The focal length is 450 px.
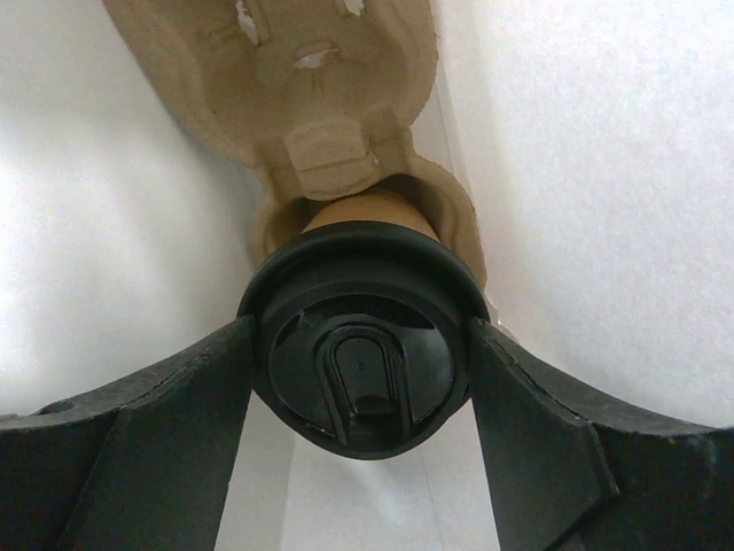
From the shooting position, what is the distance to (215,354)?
112mm

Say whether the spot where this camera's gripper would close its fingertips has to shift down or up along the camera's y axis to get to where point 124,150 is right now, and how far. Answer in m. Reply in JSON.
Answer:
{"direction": "up", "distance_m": 0.074}

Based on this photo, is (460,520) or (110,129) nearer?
(110,129)

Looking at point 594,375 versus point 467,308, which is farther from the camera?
point 594,375

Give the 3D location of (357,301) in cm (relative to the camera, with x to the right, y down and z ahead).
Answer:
(-0.6, 0.9, 13.8)

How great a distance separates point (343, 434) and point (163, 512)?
0.08 m

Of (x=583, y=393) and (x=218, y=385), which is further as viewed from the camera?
(x=218, y=385)

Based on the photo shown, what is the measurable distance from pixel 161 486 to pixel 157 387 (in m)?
0.02

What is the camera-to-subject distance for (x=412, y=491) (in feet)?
1.16

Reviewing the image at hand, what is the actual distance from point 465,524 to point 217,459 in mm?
367

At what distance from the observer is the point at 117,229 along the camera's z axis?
20.5 cm

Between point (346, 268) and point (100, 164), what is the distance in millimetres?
138

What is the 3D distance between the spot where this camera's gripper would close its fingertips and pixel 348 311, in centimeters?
1.2

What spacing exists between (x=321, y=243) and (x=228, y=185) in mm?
122

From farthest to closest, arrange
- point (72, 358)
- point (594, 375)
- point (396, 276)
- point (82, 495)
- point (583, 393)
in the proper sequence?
point (594, 375)
point (72, 358)
point (396, 276)
point (583, 393)
point (82, 495)

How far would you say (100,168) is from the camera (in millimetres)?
198

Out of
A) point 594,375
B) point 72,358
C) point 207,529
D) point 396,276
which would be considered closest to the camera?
point 207,529

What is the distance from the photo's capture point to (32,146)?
0.18 m

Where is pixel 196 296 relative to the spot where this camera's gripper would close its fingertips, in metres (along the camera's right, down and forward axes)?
(-0.087, -0.006, 0.082)

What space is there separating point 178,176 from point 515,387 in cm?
19.2

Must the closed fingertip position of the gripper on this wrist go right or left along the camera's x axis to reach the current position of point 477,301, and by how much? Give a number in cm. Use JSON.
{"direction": "right", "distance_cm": 3.9}

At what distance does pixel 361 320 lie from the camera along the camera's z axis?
0.14 m

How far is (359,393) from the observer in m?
0.16

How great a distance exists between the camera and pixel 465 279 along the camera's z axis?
0.14 meters

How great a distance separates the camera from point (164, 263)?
0.22 m

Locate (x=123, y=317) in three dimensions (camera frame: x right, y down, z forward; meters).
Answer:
(-0.118, 0.021, 0.209)

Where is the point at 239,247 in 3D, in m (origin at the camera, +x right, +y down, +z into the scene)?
(-0.074, -0.014, 0.245)
